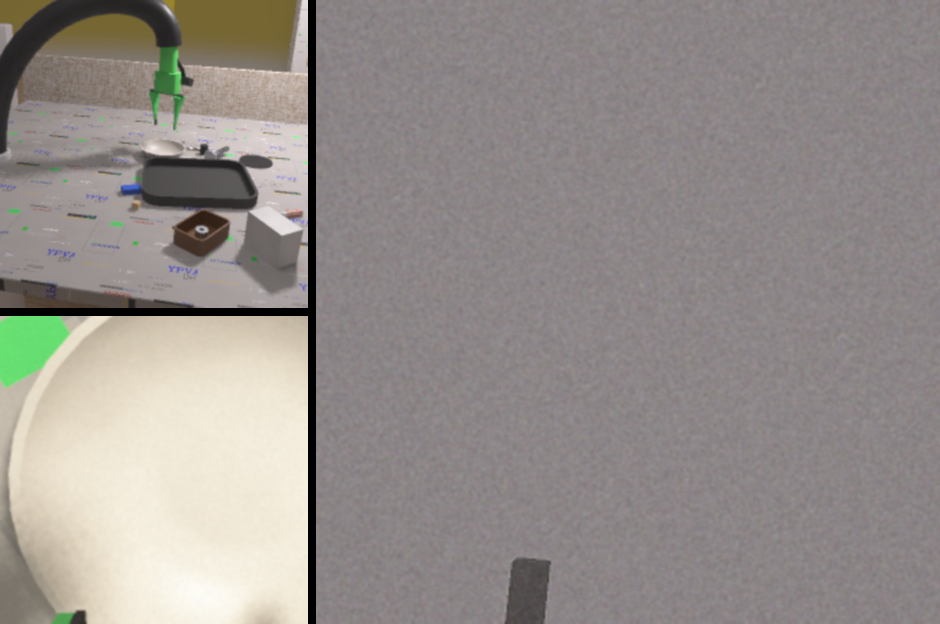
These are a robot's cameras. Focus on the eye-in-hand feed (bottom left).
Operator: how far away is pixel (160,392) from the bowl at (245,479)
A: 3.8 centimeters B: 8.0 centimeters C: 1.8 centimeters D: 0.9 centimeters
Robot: A
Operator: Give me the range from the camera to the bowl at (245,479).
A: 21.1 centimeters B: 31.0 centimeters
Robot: A
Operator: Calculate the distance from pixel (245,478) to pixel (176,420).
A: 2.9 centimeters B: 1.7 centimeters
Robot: A
